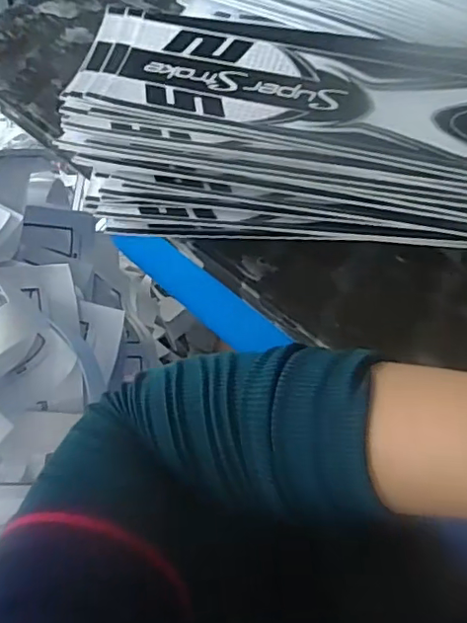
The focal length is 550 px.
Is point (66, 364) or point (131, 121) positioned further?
point (66, 364)

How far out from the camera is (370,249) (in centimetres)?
38.6

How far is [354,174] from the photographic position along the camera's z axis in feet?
1.151

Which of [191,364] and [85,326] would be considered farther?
[85,326]

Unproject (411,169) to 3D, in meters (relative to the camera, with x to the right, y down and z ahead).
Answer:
(0.107, -0.086, 0.341)

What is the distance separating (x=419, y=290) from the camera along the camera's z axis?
37.0 cm

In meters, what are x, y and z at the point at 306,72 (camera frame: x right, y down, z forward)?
(0.048, -0.158, 0.372)

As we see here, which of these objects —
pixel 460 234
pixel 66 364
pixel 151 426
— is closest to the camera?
pixel 151 426

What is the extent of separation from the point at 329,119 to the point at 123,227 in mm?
154

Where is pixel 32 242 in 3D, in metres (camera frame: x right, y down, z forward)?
(-0.221, -0.075, 0.599)

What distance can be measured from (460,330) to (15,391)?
1.235ft

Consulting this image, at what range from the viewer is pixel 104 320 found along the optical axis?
1.727 ft

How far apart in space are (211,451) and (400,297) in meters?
0.185

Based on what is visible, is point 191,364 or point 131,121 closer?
point 191,364

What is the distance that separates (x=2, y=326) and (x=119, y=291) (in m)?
0.260

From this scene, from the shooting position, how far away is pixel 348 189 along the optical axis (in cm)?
35.6

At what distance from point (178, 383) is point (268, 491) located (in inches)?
2.59

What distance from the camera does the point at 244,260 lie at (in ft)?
1.252

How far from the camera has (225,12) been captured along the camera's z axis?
506 millimetres

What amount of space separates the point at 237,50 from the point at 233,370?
9.42 inches

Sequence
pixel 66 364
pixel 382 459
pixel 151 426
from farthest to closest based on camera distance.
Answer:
pixel 66 364, pixel 151 426, pixel 382 459

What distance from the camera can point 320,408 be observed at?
21.8 centimetres

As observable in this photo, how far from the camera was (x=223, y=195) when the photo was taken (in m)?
0.372
